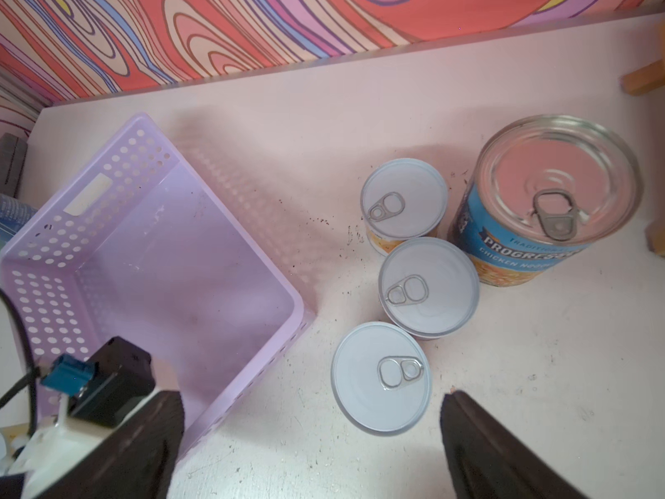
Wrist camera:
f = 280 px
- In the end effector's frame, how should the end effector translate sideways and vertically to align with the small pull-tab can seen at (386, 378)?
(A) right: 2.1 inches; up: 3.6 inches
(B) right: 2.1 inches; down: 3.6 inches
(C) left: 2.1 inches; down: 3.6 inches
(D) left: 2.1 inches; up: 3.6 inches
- (B)
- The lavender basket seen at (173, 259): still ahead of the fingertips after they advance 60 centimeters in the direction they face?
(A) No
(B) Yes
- (A)
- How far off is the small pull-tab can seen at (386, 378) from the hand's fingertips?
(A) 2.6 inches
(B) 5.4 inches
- (B)
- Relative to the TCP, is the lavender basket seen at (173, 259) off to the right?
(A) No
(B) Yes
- (A)
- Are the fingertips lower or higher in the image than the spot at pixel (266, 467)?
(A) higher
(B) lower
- (A)
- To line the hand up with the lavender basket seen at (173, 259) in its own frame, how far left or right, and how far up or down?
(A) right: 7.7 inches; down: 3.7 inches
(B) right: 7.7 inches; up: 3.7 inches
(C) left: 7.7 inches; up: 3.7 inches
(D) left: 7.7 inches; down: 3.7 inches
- (D)
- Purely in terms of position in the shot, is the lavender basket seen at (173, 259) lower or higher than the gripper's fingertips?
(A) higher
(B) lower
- (A)
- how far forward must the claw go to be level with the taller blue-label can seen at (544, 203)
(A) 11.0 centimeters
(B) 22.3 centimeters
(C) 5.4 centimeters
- (A)
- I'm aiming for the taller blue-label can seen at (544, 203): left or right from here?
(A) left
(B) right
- (B)
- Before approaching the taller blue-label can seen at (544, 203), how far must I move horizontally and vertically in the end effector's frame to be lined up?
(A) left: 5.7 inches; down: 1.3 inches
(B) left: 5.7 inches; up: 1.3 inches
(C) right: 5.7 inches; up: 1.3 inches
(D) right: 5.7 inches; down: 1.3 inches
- (C)
